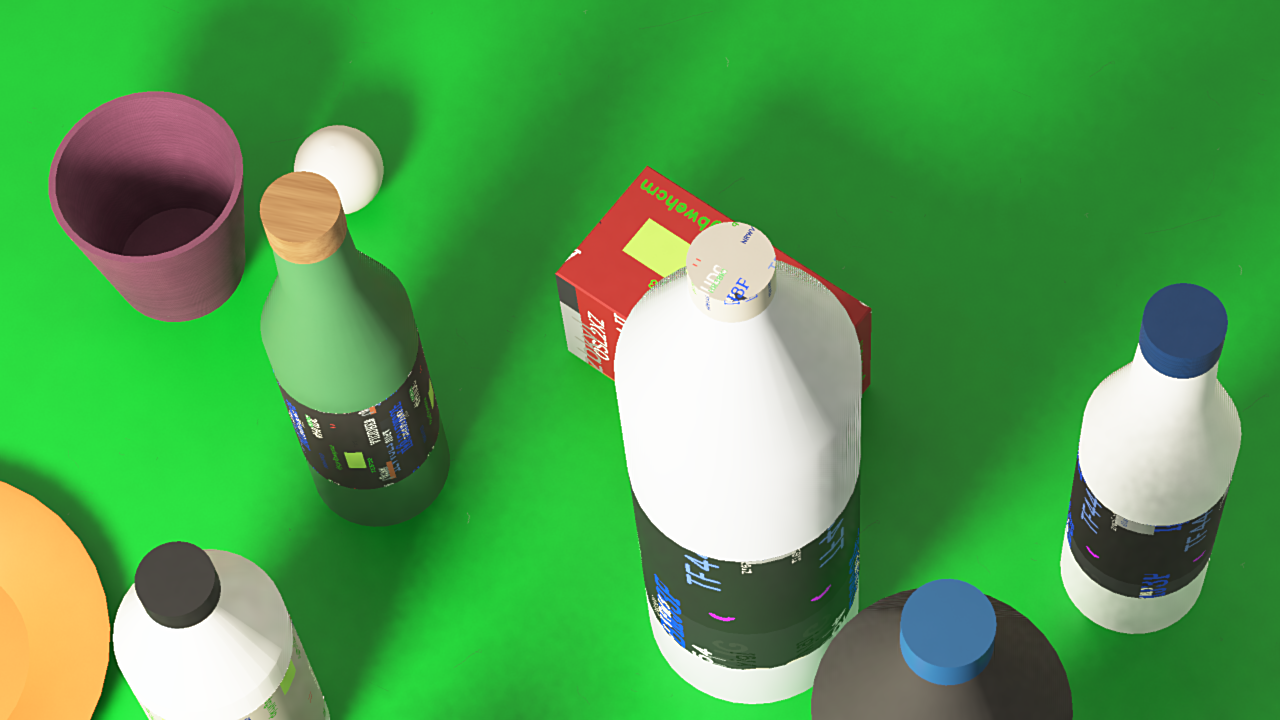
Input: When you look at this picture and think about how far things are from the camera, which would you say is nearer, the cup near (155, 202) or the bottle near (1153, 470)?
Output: the bottle
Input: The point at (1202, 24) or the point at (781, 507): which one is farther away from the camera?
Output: the point at (1202, 24)
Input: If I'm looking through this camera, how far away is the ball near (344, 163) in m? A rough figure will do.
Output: 1.4m
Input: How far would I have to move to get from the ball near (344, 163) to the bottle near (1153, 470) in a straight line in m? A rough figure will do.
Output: 0.4m
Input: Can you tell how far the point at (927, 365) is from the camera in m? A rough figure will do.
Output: 1.4m
